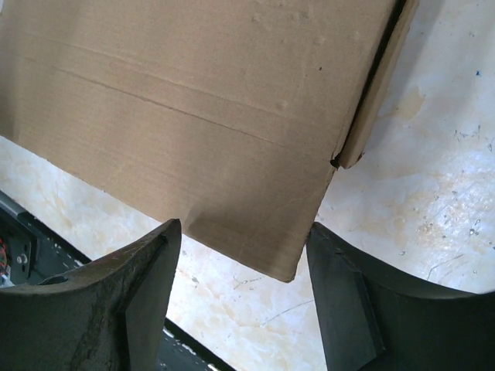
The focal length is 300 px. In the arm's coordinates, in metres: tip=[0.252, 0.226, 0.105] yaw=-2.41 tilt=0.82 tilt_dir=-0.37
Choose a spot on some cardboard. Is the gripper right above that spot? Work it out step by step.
Cardboard: pixel (205, 111)
Going straight down, the gripper lands at: (239, 229)
Error right in the picture ~ -0.019 m
Error up in the picture ~ 0.057 m
Picture right, in the arm's axes = (cos(yaw), sin(yaw)) = (cos(-2.41), sin(-2.41)) = (-0.744, -0.668)
Picture up, in the arm's axes = (-sin(yaw), cos(yaw)) = (0.668, -0.744)
Move = error right * picture right + error up * picture up = -0.019 * (-0.744, -0.668) + 0.057 * (0.668, -0.744) = (0.052, -0.030) m
Target = tip + move = (0.252, 0.226) + (0.052, -0.030) = (0.304, 0.196) m
Distance to move = sqrt(0.052**2 + (-0.030)**2) = 0.060 m
Lined up (within 0.02 m)? 0.060 >= 0.02, so no
